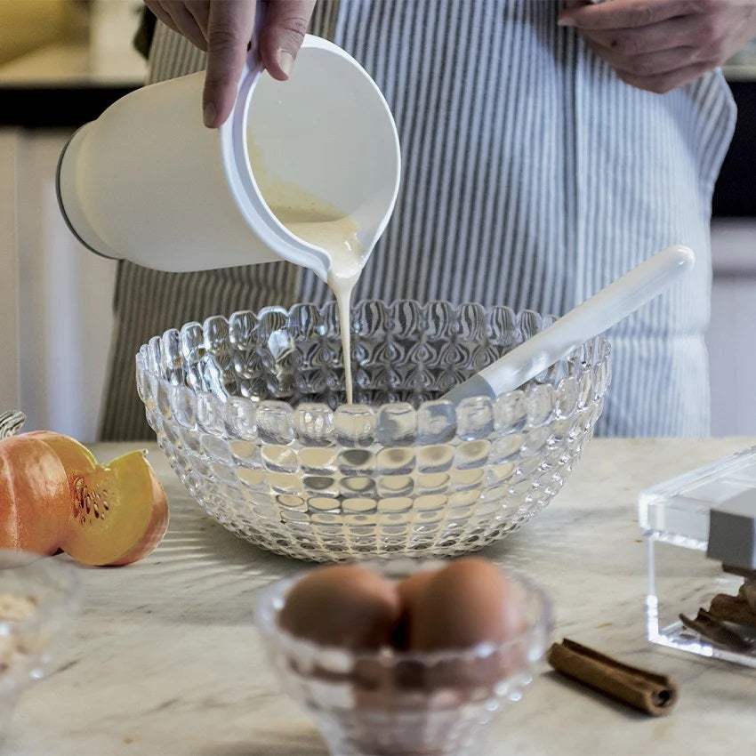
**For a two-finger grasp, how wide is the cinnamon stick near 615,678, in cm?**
1.8cm.

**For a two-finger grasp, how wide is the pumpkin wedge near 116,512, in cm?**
6.1cm.

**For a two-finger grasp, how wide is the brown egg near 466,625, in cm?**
5.0cm.

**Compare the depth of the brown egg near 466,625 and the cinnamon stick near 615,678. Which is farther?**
The cinnamon stick.

